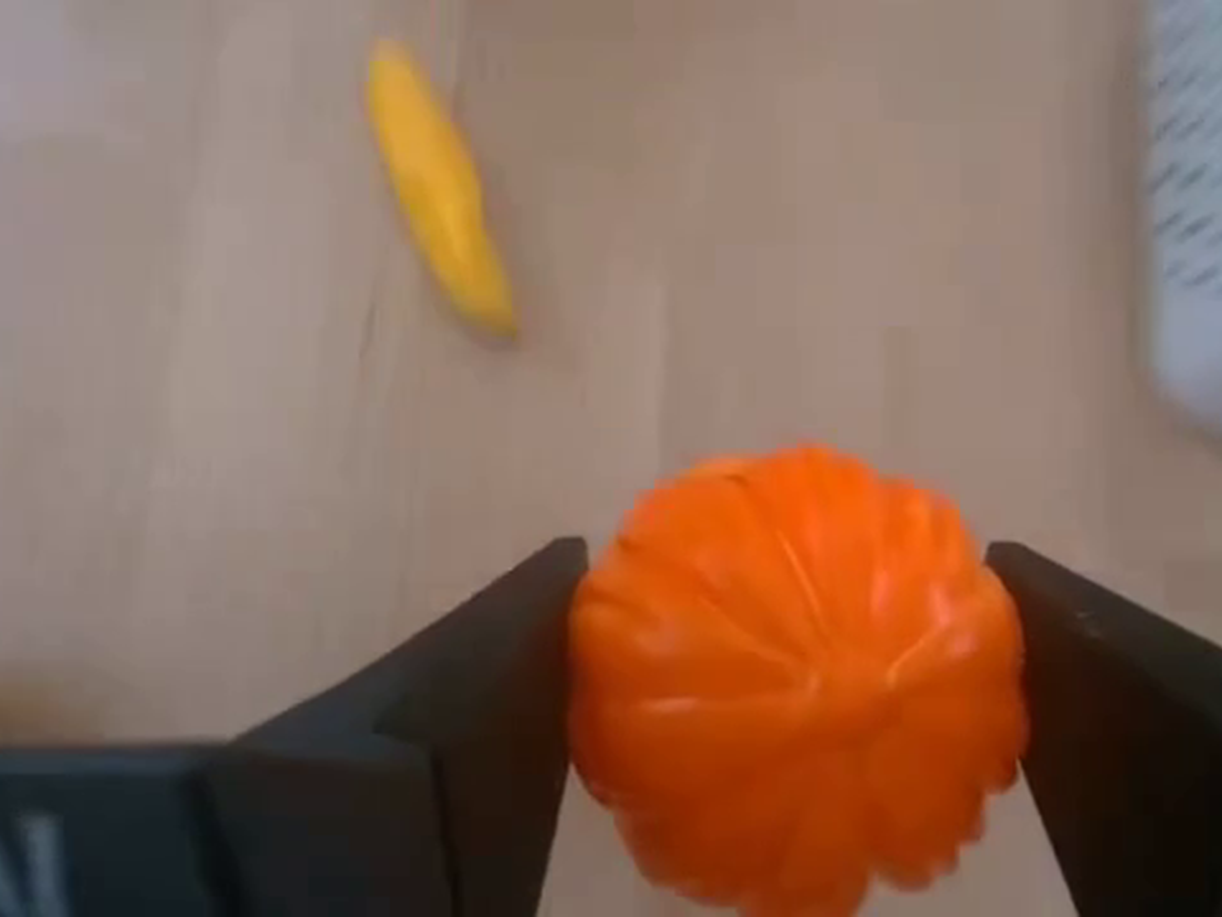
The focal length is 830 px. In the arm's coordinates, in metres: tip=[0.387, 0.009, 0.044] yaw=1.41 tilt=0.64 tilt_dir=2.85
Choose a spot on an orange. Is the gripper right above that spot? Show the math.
Orange: at (798, 668)
Going straight down, the gripper lands at: (792, 594)
Gap right in the picture ≈ -0.004 m
Gap up in the picture ≈ -0.011 m
Picture right, in the arm's axes = (cos(yaw), sin(yaw)) = (cos(1.41), sin(1.41)) = (0.160, 0.987)
Picture up, in the arm's axes = (-sin(yaw), cos(yaw)) = (-0.987, 0.160)
Move = gap right * picture right + gap up * picture up = -0.004 * (0.160, 0.987) + (-0.011) * (-0.987, 0.160) = (0.010, -0.006) m
Target = tip + move = (0.387, 0.009) + (0.010, -0.006) = (0.397, 0.003) m
Length of the move = sqrt(0.010^2 + (-0.006)^2) = 0.012 m
Lined up (within 0.02 m)? 0.012 < 0.02, so yes
